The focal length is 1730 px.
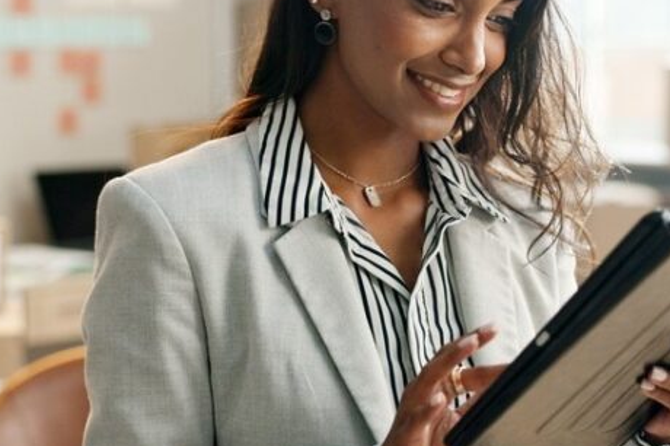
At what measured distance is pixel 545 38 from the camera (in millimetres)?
1750

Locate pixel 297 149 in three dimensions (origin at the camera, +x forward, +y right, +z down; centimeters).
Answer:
(165, -4, -7)

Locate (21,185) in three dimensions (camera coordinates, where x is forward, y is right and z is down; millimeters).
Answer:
(6326, -1130, -133)

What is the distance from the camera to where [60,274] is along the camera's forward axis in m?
5.25

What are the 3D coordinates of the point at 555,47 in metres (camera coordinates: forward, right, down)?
(1.77, 0.23, -0.18)

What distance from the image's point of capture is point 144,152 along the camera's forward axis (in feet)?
20.7

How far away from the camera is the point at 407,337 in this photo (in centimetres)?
163

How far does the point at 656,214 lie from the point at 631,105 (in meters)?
6.94

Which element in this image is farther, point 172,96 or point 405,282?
point 172,96

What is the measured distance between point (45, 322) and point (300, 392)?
11.6 ft

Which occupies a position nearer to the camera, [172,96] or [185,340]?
[185,340]

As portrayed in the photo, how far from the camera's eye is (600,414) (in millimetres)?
1547

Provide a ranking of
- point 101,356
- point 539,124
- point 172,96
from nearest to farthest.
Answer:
1. point 101,356
2. point 539,124
3. point 172,96

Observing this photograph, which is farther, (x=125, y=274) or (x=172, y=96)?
(x=172, y=96)

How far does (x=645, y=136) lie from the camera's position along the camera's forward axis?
822 centimetres

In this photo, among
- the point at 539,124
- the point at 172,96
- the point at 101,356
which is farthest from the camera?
the point at 172,96

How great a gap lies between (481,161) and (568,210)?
11 cm

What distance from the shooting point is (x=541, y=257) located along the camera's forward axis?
1.78 meters

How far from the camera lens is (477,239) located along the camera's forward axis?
5.61 feet

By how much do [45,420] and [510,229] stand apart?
138 centimetres

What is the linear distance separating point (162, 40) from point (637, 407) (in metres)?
5.43

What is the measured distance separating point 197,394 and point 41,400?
56.9 inches

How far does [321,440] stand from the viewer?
1.54 meters
